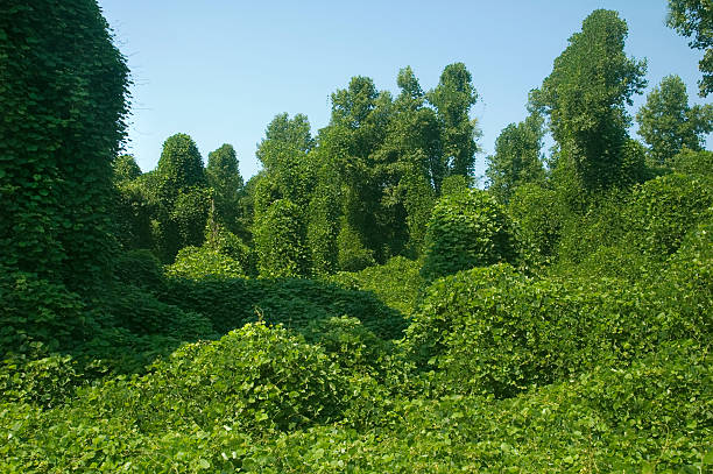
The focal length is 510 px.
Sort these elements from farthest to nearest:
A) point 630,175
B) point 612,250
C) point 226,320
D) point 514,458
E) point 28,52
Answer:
point 630,175 → point 612,250 → point 226,320 → point 28,52 → point 514,458

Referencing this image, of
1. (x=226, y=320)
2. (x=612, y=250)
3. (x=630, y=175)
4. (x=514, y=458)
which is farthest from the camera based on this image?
(x=630, y=175)

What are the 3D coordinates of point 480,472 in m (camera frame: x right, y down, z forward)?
(0.67, 1.26, 2.74)

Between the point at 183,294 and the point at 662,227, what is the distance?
11.0 meters

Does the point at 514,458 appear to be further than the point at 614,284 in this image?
No

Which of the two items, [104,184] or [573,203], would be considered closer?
[104,184]

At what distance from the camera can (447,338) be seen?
232 inches

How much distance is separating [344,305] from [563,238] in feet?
36.0

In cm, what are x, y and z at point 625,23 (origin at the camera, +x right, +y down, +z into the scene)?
(983, -781, 1864)

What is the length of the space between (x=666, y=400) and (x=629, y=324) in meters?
1.64

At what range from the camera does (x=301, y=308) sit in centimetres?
1045

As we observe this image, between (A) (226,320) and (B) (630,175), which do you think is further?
(B) (630,175)

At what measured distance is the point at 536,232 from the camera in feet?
65.0

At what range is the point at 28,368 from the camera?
450cm

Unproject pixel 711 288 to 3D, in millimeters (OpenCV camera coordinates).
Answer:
(3819, 552, 5480)

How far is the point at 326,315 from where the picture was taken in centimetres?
989

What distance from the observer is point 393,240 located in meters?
30.2

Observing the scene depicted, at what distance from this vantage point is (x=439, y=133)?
1172 inches

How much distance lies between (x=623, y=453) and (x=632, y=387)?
1.19m

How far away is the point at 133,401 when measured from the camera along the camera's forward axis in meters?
4.23

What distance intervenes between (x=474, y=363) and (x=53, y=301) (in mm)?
4471

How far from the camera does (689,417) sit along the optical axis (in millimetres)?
3633

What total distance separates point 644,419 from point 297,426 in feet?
8.91
